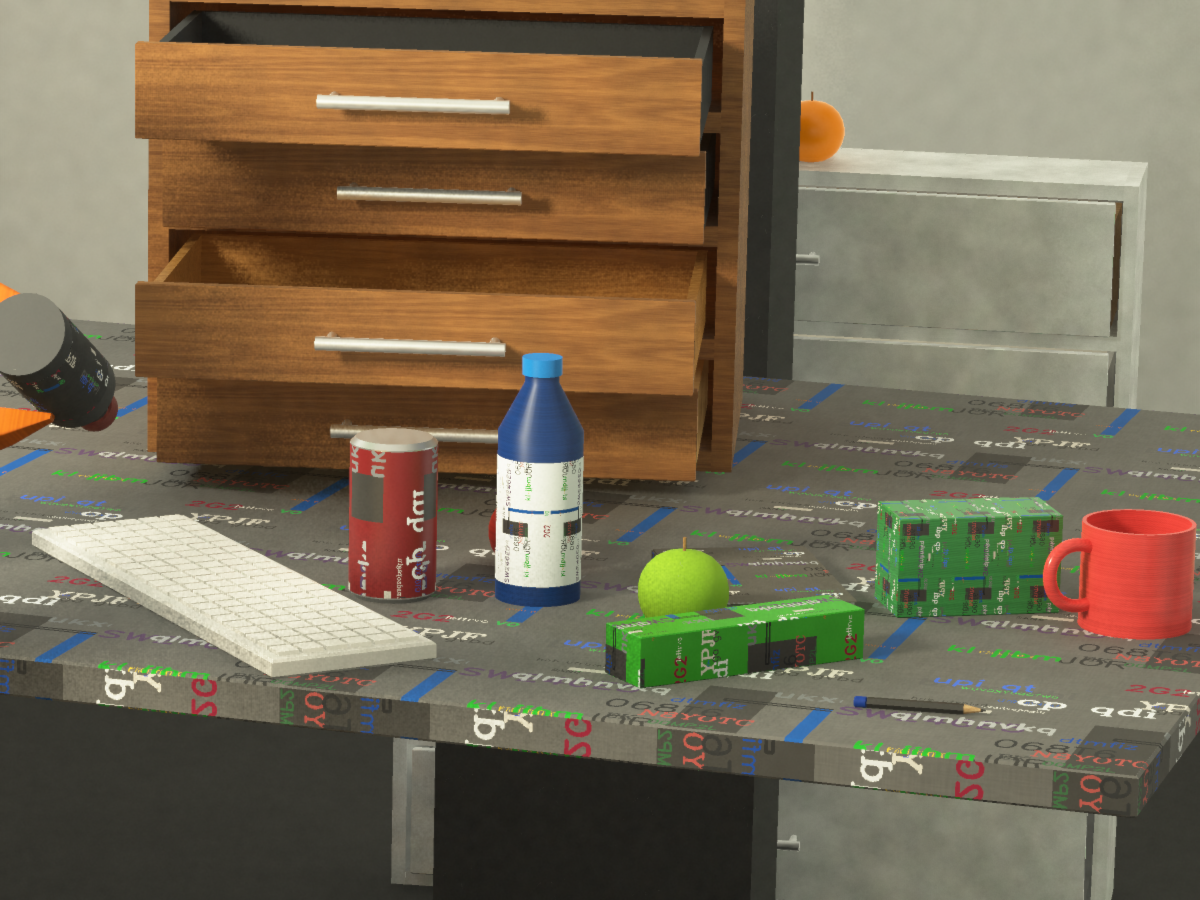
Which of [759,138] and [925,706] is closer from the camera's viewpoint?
[925,706]

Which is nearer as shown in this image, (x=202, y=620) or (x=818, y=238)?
(x=202, y=620)

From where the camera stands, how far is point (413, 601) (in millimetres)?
3658

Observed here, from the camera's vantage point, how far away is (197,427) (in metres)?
4.014

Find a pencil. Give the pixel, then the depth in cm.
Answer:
[914, 705], 338.7 cm

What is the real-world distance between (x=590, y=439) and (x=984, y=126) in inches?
93.42

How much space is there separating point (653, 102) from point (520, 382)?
0.249 metres

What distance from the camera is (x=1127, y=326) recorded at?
5.285m

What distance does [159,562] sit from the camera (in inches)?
145.36

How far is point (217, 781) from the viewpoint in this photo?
5.943 metres

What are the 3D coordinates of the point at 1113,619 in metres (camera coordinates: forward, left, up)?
(3.604, -0.379, -0.125)

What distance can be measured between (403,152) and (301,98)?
6.96 inches

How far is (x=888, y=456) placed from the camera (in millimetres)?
4197

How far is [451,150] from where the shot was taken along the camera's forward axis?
3979 mm

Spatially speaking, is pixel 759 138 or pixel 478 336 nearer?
pixel 478 336

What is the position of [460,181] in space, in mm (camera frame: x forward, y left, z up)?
(3984, 114, 219)

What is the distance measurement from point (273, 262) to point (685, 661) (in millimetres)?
857

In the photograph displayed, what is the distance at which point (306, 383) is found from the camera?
4.000 meters
